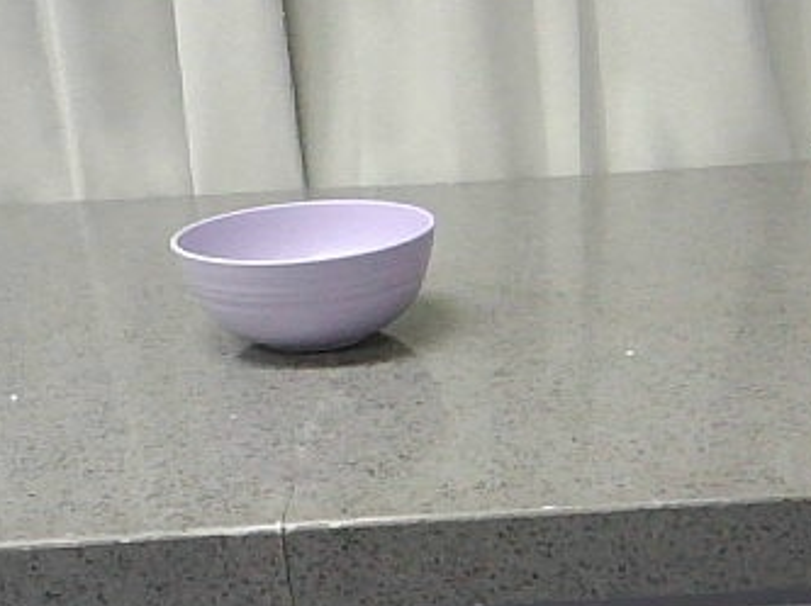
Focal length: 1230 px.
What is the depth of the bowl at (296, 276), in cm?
58.9
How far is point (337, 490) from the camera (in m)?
0.464
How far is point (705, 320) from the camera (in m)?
0.639
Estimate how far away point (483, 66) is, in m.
1.011
